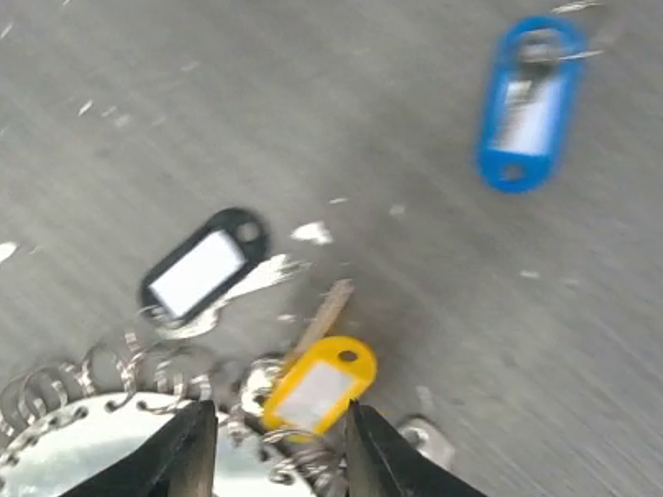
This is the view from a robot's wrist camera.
Best lateral move for the gripper to clear the yellow-tagged key at 332,374: left.
Vertical direction in the photo, the blue tag at 517,159 to the yellow-tagged key at 332,374: down.
Relative to the blue tag at 517,159, the gripper is on the left.
